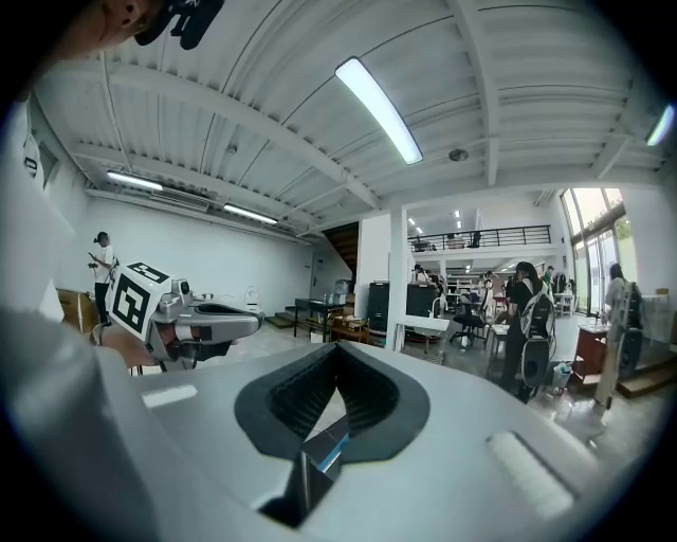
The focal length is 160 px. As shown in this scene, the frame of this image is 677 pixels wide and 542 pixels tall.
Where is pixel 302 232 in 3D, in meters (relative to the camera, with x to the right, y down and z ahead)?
(-1.094, -0.987, 4.666)

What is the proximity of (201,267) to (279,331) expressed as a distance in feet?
8.276

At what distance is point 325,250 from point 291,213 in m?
2.401

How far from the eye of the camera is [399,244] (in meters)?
2.532

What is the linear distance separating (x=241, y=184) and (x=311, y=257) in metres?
3.549

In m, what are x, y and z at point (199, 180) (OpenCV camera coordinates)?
(-2.435, -1.486, 2.082)

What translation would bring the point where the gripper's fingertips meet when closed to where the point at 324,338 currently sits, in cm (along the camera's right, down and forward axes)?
(-25.5, 126.6, 264.5)

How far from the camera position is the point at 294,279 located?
5245 mm

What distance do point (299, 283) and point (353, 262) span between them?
202.4cm

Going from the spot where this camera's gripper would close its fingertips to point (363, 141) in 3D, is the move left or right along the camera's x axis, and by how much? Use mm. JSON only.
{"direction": "right", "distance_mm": 297}

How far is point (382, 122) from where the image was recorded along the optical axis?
1.053 m

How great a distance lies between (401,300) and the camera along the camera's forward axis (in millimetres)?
2400

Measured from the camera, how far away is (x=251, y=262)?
424.1cm

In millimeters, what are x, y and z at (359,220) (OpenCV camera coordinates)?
(445, -974, 3407)

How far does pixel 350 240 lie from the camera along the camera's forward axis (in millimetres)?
4303

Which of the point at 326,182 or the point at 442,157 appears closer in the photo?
the point at 442,157

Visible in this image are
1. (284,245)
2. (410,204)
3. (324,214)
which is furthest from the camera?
(284,245)

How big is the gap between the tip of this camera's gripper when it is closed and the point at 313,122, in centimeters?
204.0

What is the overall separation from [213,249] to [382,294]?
13.744ft

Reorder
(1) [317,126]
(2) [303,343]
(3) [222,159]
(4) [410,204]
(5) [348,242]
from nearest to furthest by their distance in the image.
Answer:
1. (1) [317,126]
2. (3) [222,159]
3. (4) [410,204]
4. (2) [303,343]
5. (5) [348,242]

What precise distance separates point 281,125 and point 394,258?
7.918 ft

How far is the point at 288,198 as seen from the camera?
10.154 ft

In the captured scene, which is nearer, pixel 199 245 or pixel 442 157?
pixel 442 157

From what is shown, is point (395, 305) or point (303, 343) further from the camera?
point (303, 343)

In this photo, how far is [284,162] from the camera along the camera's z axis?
2028mm

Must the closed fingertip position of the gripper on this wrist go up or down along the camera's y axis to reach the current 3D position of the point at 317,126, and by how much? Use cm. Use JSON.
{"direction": "up", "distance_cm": 157.2}

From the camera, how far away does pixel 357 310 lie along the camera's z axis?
10.191 feet
